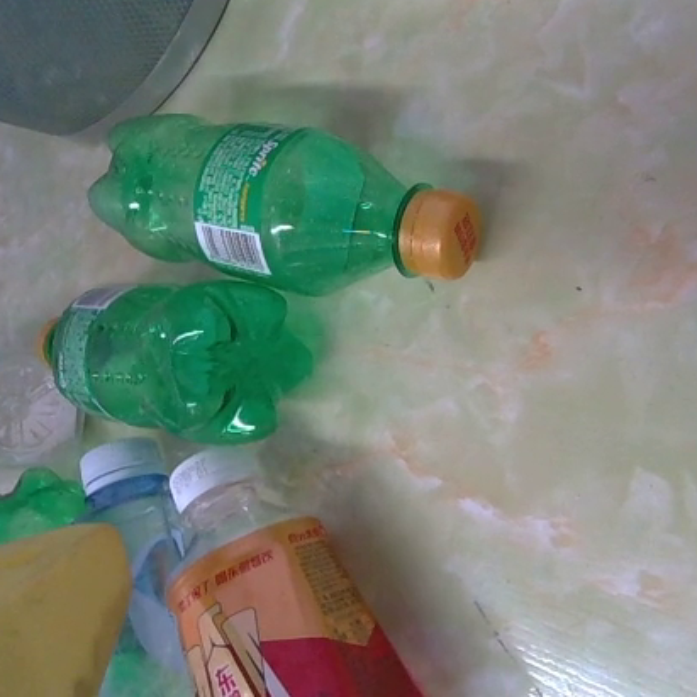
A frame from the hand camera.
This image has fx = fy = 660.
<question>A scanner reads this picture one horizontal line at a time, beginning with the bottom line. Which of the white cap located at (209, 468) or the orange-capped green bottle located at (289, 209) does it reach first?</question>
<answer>the white cap</answer>
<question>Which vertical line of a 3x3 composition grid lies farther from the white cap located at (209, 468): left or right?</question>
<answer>right</answer>
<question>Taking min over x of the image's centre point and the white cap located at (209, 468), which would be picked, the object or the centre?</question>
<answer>the object</answer>
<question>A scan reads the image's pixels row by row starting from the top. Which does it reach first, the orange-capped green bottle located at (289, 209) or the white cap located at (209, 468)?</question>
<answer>the orange-capped green bottle</answer>
